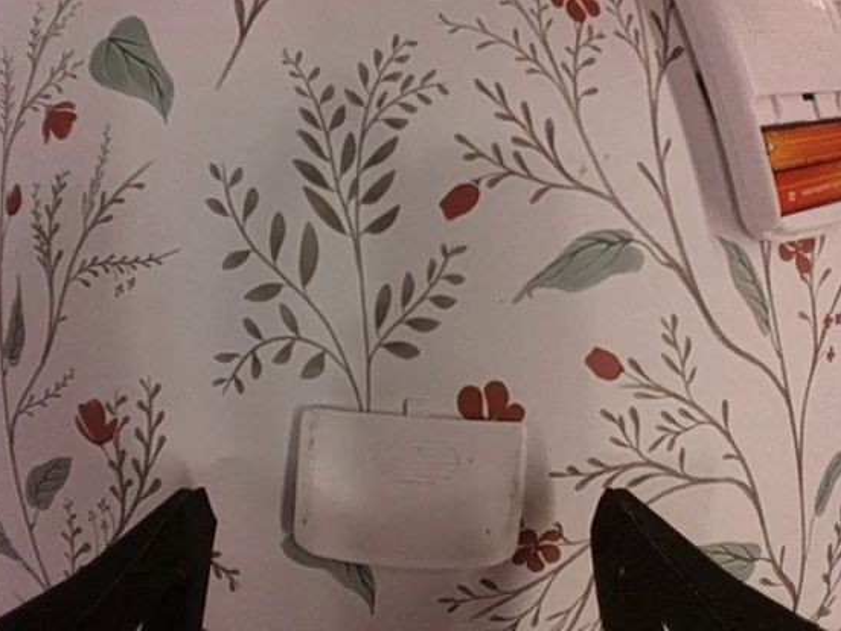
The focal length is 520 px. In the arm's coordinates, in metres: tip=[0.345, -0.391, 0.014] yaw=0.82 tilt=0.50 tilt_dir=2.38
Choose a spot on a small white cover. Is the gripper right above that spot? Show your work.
Small white cover: pixel (396, 493)
Going straight down, the gripper lands at: (401, 497)
Gap right in the picture ≈ -0.001 m
Gap up in the picture ≈ 0.001 m
Picture right, in the arm's axes = (cos(yaw), sin(yaw)) = (cos(0.82), sin(0.82)) = (0.682, 0.731)
Picture up, in the arm's axes = (-sin(yaw), cos(yaw)) = (-0.731, 0.682)
Move = gap right × picture right + gap up × picture up = -0.001 × (0.682, 0.731) + 0.001 × (-0.731, 0.682) = (-0.001, 0.000) m
New position = tip + move = (0.345, -0.391) + (-0.001, 0.000) = (0.344, -0.391) m
Distance to move = √((-0.001)² + 0.000²) = 0.001 m
Lined up (within 0.02 m)? 0.001 < 0.02, so yes
